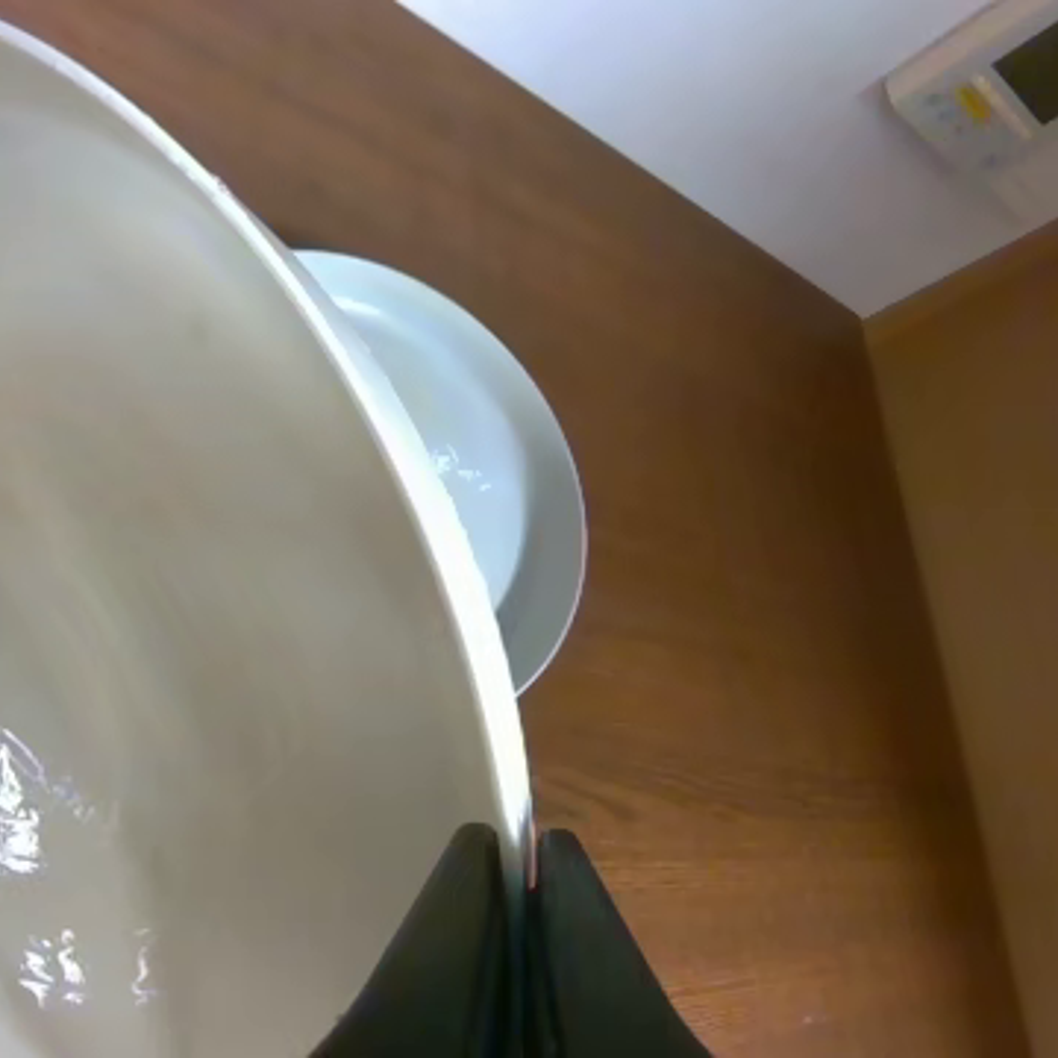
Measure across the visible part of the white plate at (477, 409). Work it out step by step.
Physical size ≈ 16.5 cm
Edges: (393, 270), (570, 622)
Apparent size = √((570 − 393)² + (622 − 270)²) = 394 px
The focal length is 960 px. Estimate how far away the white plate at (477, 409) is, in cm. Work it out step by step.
Distance from the camera = focal length × physical size ÷ apparent size = 960 × 16.5 ÷ 394 = 40.2 cm
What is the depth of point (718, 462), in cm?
58.0
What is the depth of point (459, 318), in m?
0.42
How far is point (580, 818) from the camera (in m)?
0.41
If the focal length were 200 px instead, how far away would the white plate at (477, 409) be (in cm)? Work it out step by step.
Distance from the camera = focal length × physical size ÷ apparent size = 200 × 16.5 ÷ 394 = 8.4 cm
